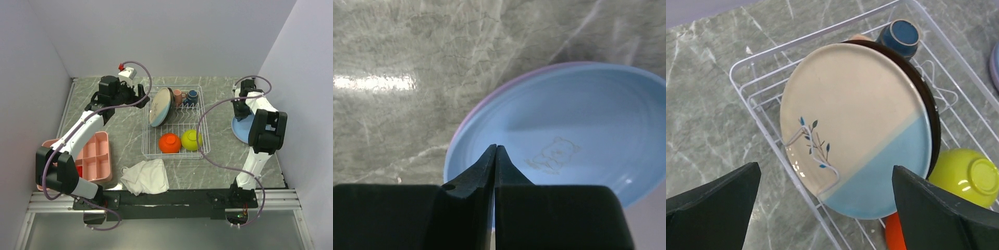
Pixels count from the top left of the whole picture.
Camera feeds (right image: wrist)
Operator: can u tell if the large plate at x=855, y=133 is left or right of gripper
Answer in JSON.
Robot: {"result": "right"}
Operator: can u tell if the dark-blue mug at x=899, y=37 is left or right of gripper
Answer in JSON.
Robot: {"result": "right"}
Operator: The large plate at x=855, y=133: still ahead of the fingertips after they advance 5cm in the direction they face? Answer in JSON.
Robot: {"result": true}
